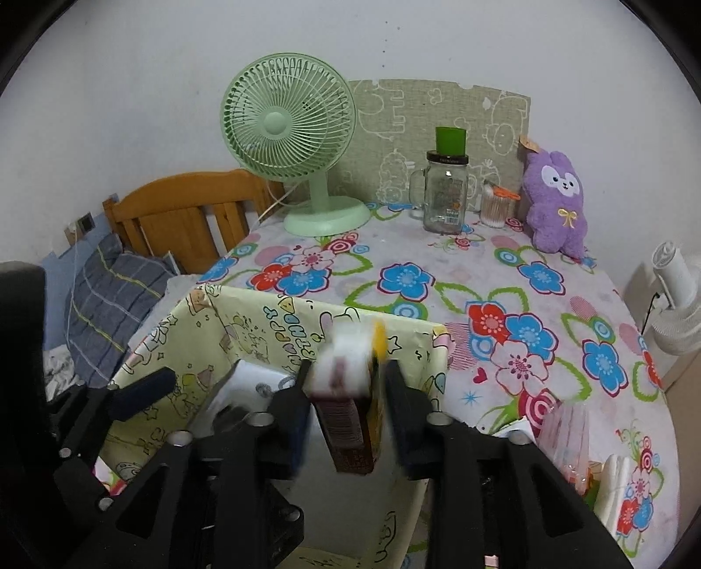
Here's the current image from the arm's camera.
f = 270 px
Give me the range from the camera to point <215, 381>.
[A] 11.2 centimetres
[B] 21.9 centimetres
B
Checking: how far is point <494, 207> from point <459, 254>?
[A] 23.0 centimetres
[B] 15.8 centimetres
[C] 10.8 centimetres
B
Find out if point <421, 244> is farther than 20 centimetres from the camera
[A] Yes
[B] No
A
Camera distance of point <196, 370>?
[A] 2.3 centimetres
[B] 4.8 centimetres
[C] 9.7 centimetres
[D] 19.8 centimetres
D
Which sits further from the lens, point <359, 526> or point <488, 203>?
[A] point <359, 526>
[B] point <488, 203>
B
